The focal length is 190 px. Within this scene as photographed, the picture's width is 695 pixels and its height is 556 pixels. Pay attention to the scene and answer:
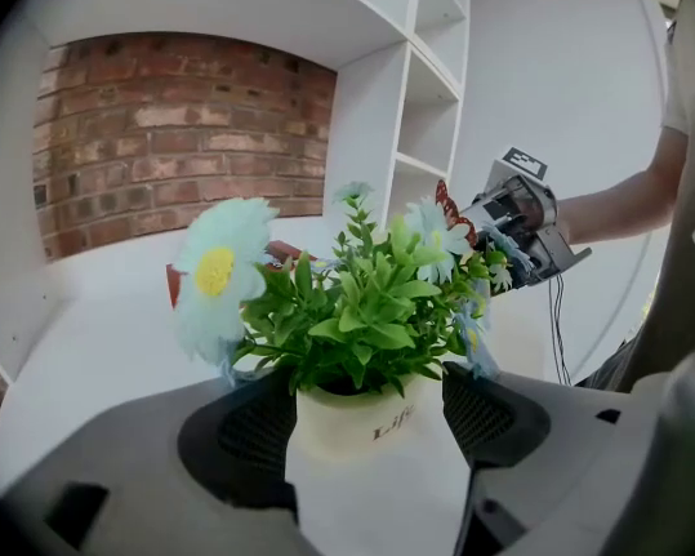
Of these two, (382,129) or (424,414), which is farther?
(382,129)

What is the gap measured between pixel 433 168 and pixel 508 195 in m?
0.361

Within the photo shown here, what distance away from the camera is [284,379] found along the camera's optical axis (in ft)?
0.255

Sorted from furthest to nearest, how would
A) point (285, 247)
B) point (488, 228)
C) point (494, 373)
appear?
point (285, 247) → point (488, 228) → point (494, 373)

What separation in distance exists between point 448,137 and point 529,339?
0.573 m

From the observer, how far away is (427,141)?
502mm

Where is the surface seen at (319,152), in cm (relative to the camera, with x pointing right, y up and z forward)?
(-9.7, 39.0, 54.6)

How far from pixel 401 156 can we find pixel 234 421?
0.447m

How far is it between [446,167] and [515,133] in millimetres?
389

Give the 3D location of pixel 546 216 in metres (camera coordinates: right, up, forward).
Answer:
(0.185, 0.058, 0.122)

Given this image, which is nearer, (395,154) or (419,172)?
(395,154)

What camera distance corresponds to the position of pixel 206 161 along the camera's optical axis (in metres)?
0.379

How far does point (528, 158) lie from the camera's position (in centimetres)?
14.7

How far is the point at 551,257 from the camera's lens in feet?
0.410

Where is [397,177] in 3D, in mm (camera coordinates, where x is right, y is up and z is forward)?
(172, 358, 621)

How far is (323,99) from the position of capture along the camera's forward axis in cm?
46.6

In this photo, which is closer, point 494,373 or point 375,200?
point 494,373

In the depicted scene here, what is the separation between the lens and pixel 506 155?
0.154 metres

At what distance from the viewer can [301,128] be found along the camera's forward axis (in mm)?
477

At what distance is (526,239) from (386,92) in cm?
39.1

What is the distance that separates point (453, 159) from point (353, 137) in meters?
0.316

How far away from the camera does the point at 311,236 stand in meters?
0.565

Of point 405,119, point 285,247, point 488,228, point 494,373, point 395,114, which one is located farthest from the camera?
point 405,119
